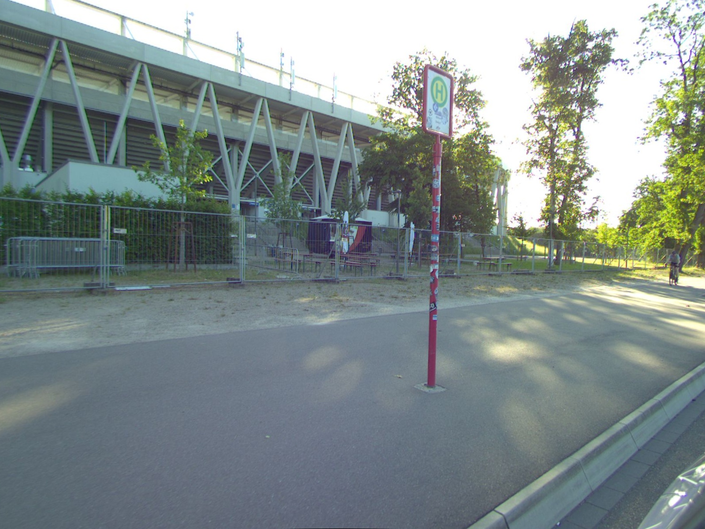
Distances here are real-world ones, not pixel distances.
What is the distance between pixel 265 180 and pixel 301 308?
73.8 metres

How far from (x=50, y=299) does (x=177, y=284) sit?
3.65 m

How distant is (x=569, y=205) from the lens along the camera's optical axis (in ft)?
114

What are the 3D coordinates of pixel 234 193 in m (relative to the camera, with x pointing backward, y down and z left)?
(-57.60, -9.12, 15.77)

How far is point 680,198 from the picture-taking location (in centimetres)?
3691

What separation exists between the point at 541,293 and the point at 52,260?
15.1m

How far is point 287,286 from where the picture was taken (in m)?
12.6

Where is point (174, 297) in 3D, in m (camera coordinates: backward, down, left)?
(-9.63, 0.70, 3.97)

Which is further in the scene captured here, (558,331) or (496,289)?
(496,289)

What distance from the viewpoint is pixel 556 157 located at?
34086 mm

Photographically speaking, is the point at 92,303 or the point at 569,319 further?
the point at 569,319

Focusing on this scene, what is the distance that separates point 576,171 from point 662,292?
88.4 ft

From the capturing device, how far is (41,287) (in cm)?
1031

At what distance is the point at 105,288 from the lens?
9.93 metres

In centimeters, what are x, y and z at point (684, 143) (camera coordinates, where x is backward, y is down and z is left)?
(-3389, -885, -2527)

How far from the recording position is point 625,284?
63.0 feet

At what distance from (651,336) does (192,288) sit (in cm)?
991

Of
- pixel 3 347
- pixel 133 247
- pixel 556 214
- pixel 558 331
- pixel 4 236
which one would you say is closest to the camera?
pixel 3 347

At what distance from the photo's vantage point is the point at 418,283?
15357mm

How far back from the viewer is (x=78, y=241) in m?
13.4

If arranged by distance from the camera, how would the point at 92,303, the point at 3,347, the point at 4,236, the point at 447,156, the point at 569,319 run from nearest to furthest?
the point at 447,156, the point at 3,347, the point at 92,303, the point at 569,319, the point at 4,236

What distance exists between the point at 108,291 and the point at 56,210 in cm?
661

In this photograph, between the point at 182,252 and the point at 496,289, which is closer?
the point at 496,289
